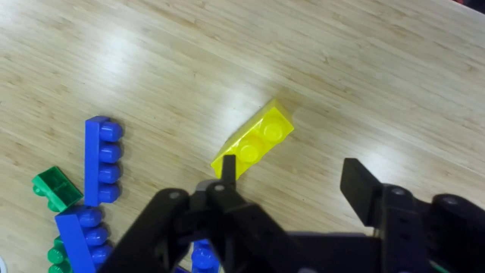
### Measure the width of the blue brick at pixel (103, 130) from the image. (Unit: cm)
4.2 centimeters.

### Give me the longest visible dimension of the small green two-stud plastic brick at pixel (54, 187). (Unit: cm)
6.2 centimeters.

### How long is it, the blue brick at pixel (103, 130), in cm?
12.2 centimeters.

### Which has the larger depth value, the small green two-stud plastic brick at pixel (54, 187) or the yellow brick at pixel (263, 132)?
The small green two-stud plastic brick.

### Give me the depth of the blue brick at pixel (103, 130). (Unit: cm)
37.0 centimeters.

